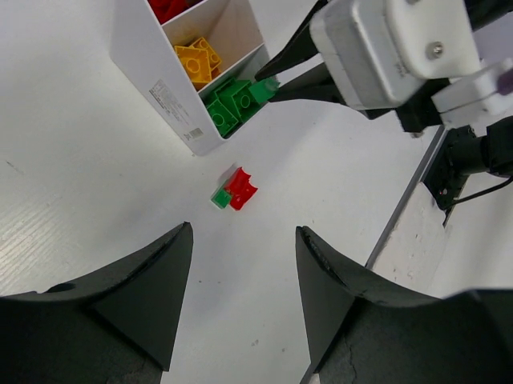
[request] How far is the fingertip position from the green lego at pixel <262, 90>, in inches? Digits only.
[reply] 6.3
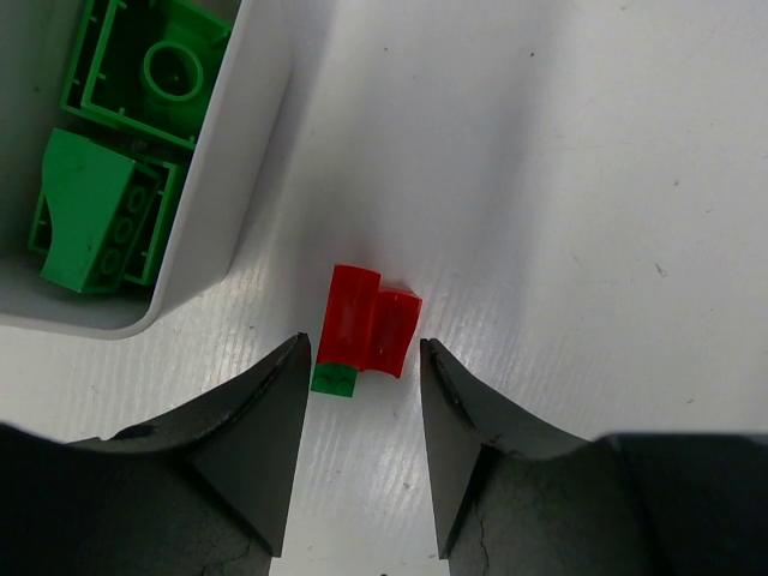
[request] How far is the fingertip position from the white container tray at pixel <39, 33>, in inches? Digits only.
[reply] 4.5
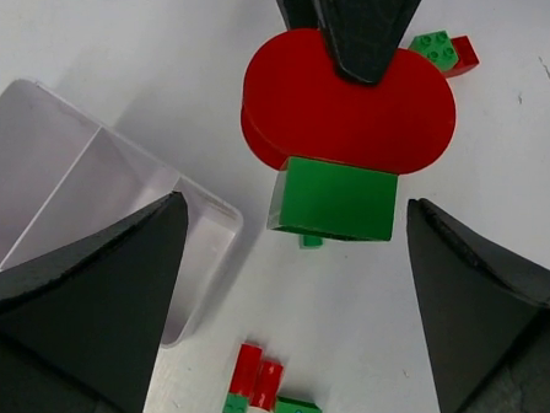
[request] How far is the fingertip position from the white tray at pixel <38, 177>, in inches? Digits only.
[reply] 10.1
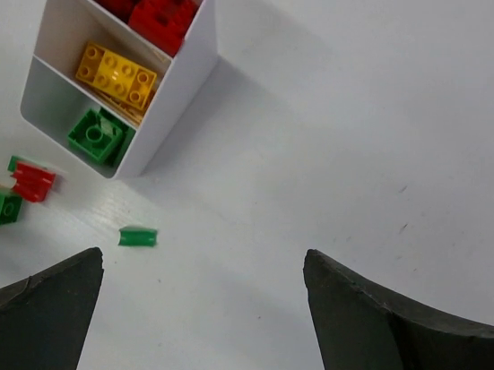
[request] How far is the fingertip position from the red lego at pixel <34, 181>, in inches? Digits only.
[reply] 9.9
